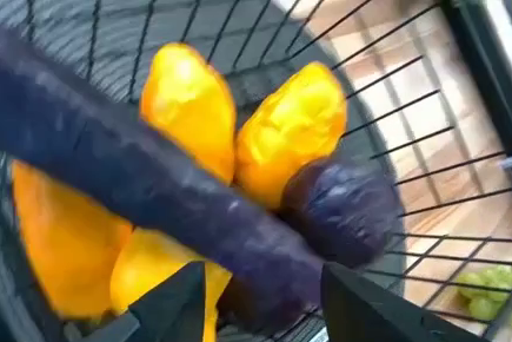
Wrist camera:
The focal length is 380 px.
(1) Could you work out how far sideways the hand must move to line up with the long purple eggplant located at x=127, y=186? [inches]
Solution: left by 1.9
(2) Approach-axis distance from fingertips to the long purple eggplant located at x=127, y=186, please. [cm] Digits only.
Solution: 3.0
